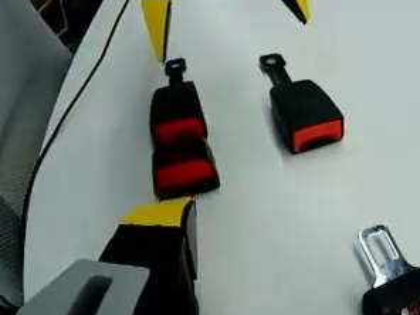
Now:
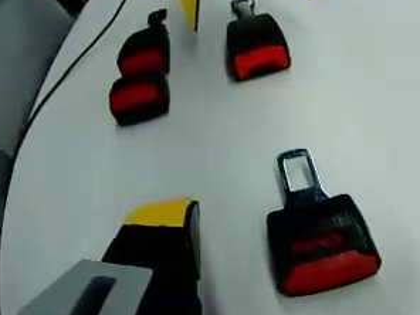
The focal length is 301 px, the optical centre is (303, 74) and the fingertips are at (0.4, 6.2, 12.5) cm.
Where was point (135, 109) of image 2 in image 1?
[183, 186]
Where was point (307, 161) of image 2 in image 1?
[386, 235]
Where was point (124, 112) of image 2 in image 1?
[169, 188]
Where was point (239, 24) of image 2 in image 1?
[282, 91]
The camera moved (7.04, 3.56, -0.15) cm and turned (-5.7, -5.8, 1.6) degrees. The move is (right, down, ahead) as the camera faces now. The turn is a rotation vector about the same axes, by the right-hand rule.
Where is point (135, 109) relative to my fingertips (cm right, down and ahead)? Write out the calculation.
Match in image 1: (183, 186)
Lens distortion: too large to triangulate
Estimated depth ≈ 21.6 cm
Right of the camera ≈ -13.6 cm
Down from the camera ≈ 2.9 cm
From the fingertips = (right, down, depth) - fingertips = (-13.6, 2.9, 21.6) - (0.4, 6.2, 12.5) = (-14.0, -3.3, 9.1) cm
Would closing now pinch that exact spot? no
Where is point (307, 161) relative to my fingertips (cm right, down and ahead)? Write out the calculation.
Match in image 1: (386, 235)
Lens distortion: too large to triangulate
Estimated depth ≈ 18.1 cm
Right of the camera = (x - centre x) × depth / focal length = (307 - 303) × 18.1 / 301 = 0.2 cm
Down from the camera = (y - centre y) × depth / focal length = (161 - 74) × 18.1 / 301 = 5.2 cm
From the fingertips = (right, down, depth) - fingertips = (0.2, 5.2, 18.1) - (0.4, 6.2, 12.5) = (-0.2, -1.0, 5.6) cm
Would closing now pinch that exact spot? no
